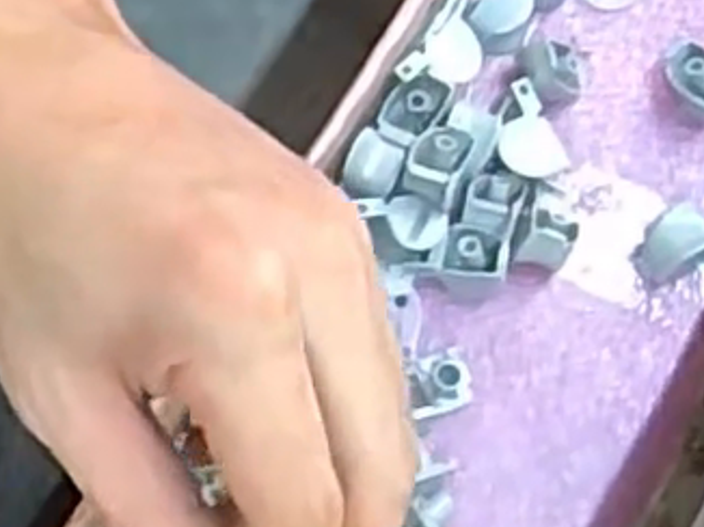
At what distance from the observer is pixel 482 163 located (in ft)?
1.491

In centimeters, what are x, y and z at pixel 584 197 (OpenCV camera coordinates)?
(8.6, -2.4, 48.2)

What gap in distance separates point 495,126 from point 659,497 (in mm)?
140

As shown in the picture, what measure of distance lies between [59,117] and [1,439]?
0.789 feet

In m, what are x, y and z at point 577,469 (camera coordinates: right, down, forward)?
(0.077, 0.070, 0.452)

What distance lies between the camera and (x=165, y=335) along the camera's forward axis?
0.242 metres

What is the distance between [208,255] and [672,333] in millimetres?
262

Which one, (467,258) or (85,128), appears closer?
(85,128)

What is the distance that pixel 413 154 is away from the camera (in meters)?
0.447

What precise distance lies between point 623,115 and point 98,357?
280 millimetres

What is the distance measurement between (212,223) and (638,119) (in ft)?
0.905

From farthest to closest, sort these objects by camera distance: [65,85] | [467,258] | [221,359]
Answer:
[467,258] > [65,85] > [221,359]

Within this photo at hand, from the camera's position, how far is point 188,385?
0.242 m

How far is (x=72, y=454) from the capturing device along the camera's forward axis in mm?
275

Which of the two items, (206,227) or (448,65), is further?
(448,65)

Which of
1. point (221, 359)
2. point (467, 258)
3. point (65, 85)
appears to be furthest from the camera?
point (467, 258)

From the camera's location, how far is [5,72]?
26.9cm

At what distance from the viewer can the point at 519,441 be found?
0.455 meters

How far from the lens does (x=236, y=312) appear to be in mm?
240

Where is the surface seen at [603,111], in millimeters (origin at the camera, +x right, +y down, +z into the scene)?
(94, -57, 485)

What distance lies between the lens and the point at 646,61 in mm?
491

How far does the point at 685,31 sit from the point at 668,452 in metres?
0.159
